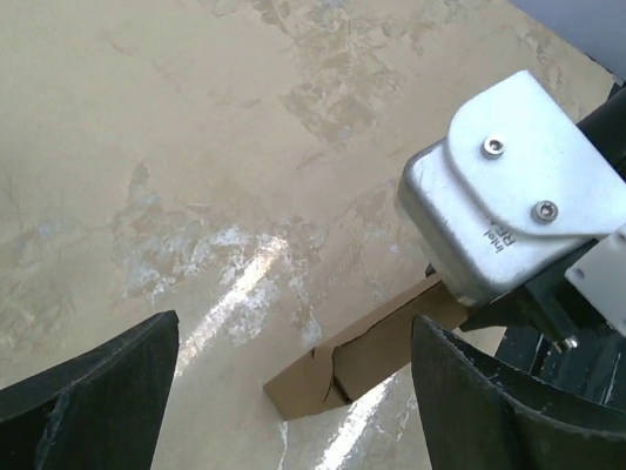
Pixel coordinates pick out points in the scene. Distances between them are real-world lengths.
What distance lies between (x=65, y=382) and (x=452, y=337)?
9.0 centimetres

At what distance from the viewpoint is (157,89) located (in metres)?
0.42

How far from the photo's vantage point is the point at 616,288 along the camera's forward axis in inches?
3.57

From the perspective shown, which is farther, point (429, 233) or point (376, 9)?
point (376, 9)

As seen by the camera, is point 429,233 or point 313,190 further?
point 313,190

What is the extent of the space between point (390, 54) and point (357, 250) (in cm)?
25.5

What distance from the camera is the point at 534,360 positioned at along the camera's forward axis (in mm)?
395

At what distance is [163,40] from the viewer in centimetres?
45.0

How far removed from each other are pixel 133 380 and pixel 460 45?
0.57 metres

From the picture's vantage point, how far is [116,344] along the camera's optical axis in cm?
11.0

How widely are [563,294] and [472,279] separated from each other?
0.02m

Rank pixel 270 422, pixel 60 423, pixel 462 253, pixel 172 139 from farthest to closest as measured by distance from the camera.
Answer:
pixel 172 139 > pixel 270 422 > pixel 462 253 > pixel 60 423

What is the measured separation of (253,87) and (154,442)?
1.257ft

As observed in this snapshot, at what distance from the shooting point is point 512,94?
113mm

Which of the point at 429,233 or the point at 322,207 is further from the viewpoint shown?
the point at 322,207

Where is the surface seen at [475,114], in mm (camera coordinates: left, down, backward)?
(-40, -30, -113)

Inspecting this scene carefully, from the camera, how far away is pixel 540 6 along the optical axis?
0.65m

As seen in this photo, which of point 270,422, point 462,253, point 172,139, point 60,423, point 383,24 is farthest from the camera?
point 383,24

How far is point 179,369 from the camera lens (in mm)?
321

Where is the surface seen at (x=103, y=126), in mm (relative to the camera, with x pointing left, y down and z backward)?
(178, -92, -391)

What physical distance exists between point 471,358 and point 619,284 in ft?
0.11

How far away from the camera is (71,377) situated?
0.294 ft

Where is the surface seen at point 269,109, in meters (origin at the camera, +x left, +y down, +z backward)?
(0.042, -0.120, -0.443)
